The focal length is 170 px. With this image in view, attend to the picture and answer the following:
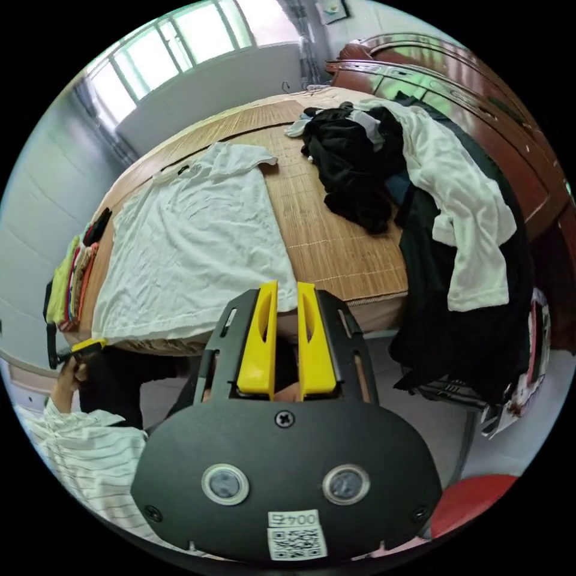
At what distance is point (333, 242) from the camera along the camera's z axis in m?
0.31

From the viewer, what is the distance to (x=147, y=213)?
472mm

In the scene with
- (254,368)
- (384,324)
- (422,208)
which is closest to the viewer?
(254,368)

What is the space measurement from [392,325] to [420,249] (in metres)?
0.18

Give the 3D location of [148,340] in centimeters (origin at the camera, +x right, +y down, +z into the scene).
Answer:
(-36.9, 12.7, 33.6)

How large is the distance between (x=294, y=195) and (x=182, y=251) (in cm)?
30.9

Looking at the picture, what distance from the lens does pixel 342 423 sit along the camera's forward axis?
0.139ft

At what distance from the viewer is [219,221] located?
1.202 ft

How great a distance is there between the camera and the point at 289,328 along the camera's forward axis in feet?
1.00

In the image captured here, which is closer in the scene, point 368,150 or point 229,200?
point 368,150

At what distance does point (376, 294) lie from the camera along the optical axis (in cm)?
26.4

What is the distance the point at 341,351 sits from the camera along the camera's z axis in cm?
7.2

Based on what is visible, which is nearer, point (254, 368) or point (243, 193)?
point (254, 368)

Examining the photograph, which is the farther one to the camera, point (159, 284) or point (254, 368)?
point (159, 284)

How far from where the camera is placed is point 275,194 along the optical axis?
37.8 cm

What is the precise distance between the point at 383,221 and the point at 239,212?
324mm

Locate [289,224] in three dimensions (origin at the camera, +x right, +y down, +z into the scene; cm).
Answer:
(0.1, -14.2, 33.7)

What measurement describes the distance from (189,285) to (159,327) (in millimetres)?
118

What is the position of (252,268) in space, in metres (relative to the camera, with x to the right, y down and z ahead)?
(-0.069, -0.044, 0.310)

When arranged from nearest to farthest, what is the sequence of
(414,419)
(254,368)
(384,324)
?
(254,368) → (384,324) → (414,419)

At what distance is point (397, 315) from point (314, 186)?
360mm

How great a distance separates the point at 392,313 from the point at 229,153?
703 millimetres

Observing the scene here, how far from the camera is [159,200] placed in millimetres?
480
